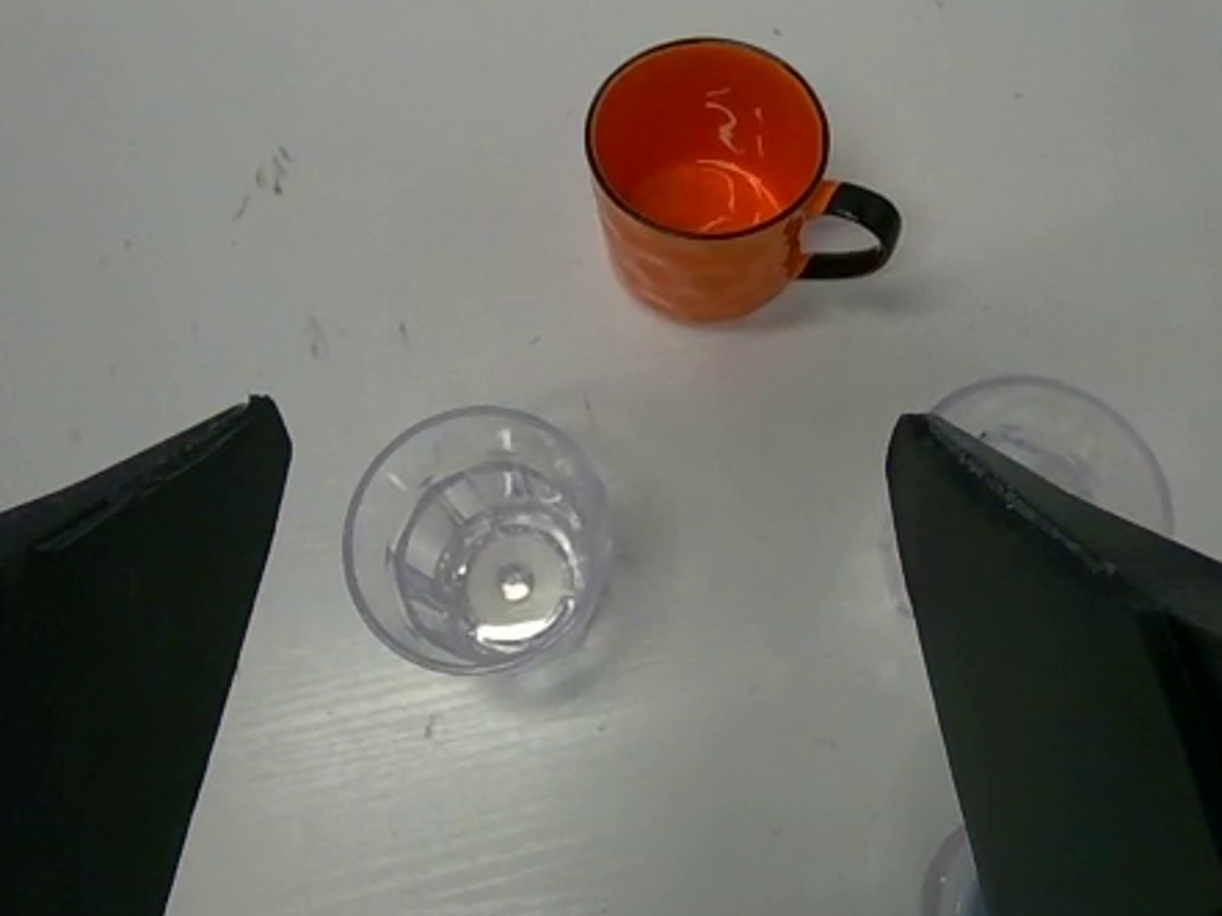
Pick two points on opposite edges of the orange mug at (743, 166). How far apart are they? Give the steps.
Actual size ~ 8.8 cm
Edge pixels: (601, 212), (829, 139)
Size in pixels = sqrt((829 - 601)**2 + (212 - 139)**2) = 239 px
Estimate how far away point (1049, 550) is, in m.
0.10
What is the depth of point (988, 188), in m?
0.48
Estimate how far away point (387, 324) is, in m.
0.47
